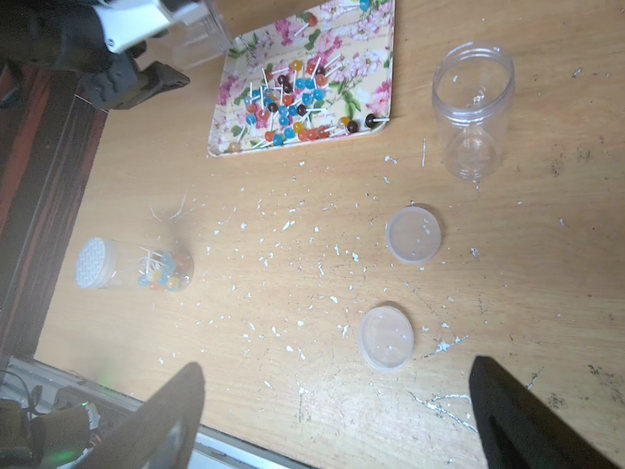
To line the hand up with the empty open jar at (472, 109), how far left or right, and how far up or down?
9.3 centimetres right; 5.9 centimetres up.

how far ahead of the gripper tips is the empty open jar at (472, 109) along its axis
14.1 centimetres.

